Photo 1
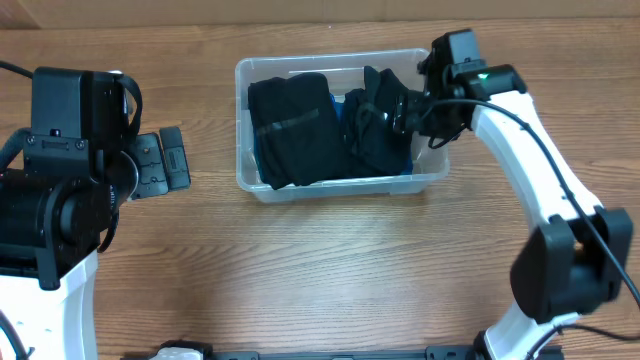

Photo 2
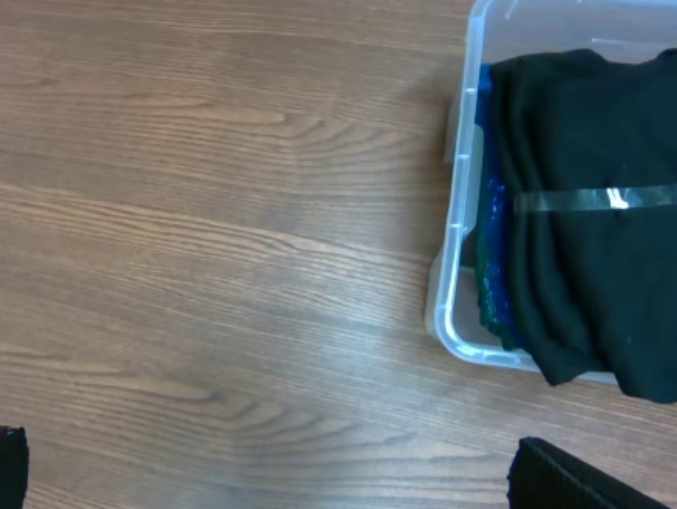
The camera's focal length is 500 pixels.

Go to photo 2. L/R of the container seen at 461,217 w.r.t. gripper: Right.
